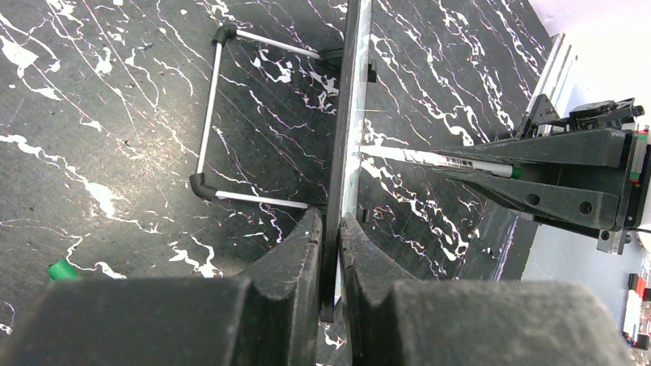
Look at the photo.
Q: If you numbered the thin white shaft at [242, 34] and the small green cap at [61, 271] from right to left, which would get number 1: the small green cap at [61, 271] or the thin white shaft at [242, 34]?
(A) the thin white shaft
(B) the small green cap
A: (A) the thin white shaft
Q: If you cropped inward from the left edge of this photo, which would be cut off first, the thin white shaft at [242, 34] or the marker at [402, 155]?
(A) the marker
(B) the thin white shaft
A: (B) the thin white shaft
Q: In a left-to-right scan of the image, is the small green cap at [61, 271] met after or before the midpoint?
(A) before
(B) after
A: (A) before
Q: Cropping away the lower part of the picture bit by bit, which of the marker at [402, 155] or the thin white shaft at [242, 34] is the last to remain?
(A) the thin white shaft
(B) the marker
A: (A) the thin white shaft
